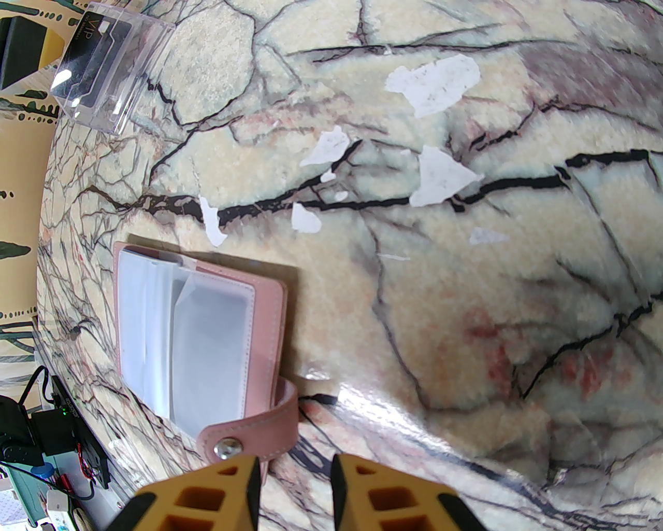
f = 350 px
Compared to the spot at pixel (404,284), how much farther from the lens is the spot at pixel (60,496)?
33.9 cm
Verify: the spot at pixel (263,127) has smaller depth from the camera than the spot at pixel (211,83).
yep
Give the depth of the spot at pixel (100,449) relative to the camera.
30.5 cm
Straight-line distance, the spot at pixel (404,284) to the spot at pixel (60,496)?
78.5 cm
